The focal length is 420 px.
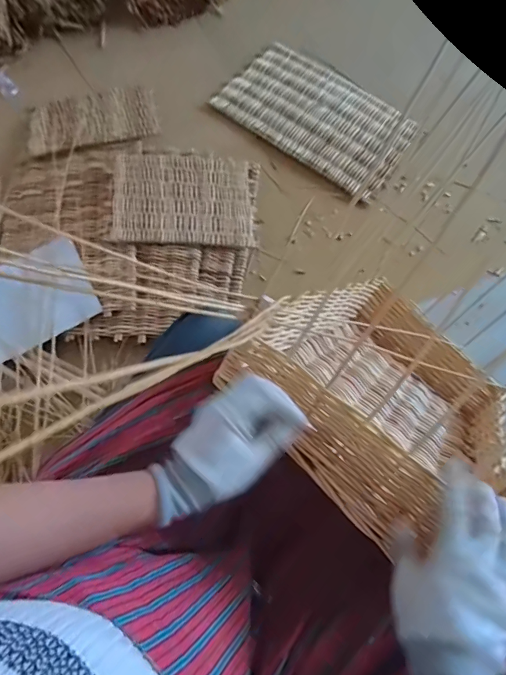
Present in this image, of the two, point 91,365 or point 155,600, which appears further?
point 91,365

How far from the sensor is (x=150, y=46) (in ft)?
4.31

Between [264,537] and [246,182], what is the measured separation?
0.80 metres

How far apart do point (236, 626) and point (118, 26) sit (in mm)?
1535

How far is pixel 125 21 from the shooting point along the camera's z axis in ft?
4.10

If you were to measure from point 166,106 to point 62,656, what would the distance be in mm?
1573

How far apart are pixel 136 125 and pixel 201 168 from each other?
245 millimetres

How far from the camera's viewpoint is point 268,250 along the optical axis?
40.49 inches

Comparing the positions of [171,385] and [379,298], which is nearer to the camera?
[171,385]

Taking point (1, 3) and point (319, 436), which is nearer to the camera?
point (319, 436)

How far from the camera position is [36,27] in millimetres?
1206

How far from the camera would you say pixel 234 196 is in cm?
102.0

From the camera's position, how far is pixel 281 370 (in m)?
0.47

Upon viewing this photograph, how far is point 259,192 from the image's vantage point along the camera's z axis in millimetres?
1087

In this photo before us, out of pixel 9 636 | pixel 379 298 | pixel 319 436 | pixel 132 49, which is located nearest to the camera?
pixel 9 636

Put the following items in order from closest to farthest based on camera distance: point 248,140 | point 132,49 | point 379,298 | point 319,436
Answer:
point 319,436 → point 379,298 → point 248,140 → point 132,49

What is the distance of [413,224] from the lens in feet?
3.49

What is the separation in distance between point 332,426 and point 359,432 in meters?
0.03

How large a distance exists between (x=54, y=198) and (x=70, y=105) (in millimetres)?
323

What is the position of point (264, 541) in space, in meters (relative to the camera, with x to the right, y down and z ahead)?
(0.016, 0.282, 0.582)

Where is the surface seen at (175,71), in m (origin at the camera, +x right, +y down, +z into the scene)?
(-0.251, -0.862, 1.369)

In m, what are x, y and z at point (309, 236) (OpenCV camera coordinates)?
(0.141, -0.250, 1.048)

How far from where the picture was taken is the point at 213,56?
1.36 meters
